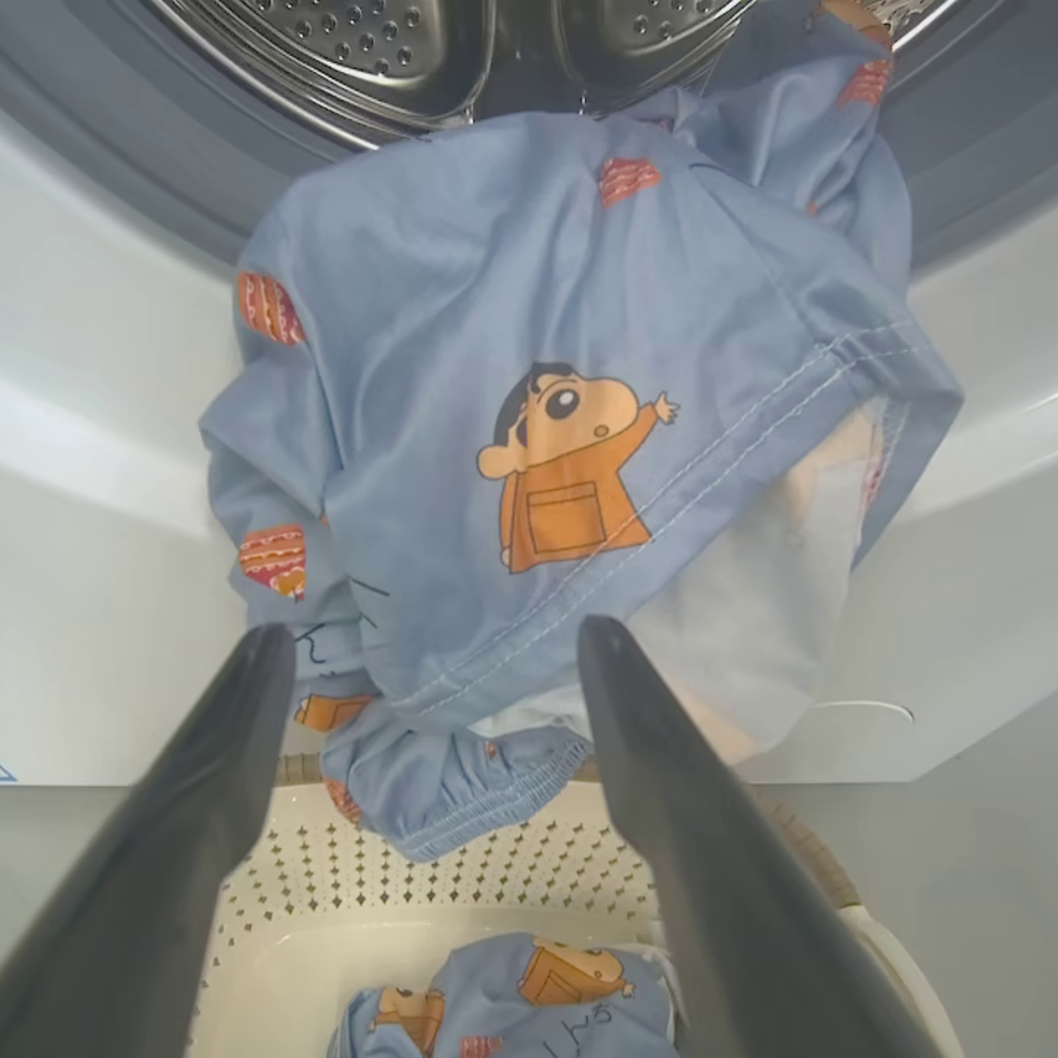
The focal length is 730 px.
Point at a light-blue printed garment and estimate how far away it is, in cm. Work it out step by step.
Pixel: (578, 325)
Edge pixels: (230, 578), (913, 319)
Apparent size = sqrt((913 - 230)^2 + (578 - 319)^2) = 730 px
Physical size: about 17.7 cm
Depth = focal length * physical size / apparent size = 730 * 17.7 / 730 = 17.7 cm
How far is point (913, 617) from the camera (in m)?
0.280
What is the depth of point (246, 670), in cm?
8.8
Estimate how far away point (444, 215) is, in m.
0.175
